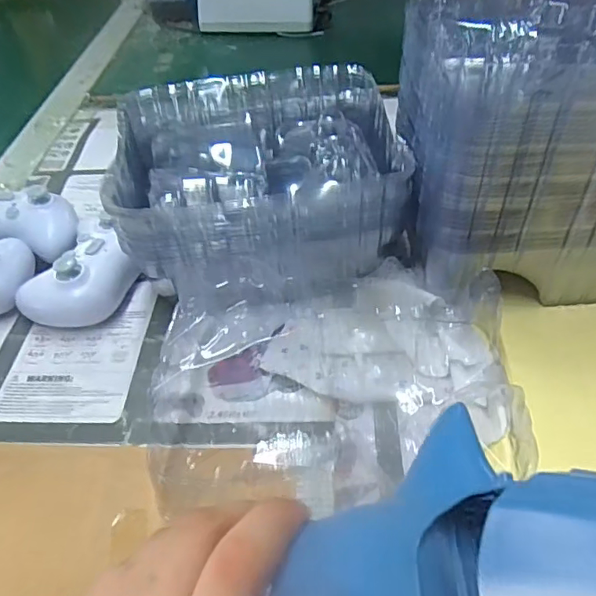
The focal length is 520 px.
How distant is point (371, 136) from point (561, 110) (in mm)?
179

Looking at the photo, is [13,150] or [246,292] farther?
[13,150]

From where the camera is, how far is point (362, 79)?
419mm

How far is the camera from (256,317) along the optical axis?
0.380 meters

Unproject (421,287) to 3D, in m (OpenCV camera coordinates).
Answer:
(0.090, -0.008, 0.378)

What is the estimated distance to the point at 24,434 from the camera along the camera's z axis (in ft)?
1.099

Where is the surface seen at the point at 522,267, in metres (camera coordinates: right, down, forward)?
(0.149, -0.020, 0.347)

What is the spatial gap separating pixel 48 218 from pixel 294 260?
21.8cm

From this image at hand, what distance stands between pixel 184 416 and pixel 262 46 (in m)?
0.613

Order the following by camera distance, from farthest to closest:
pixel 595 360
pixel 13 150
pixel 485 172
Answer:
pixel 13 150
pixel 595 360
pixel 485 172

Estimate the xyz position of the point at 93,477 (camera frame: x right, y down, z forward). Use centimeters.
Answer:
(-12.0, 10.5, 30.7)

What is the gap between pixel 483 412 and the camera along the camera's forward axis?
1.040 ft

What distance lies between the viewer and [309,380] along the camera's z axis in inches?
13.67

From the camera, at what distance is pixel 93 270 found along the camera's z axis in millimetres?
379

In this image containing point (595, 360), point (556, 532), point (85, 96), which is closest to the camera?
point (556, 532)

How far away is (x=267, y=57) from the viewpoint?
750 millimetres

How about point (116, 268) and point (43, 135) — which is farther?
point (43, 135)

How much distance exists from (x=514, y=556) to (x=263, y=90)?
41.0cm

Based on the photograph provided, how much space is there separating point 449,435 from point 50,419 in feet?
0.915

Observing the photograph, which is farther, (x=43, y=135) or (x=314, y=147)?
(x=43, y=135)

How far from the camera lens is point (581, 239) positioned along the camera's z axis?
0.328 m

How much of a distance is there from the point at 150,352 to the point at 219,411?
0.239 ft

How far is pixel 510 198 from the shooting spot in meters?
0.304
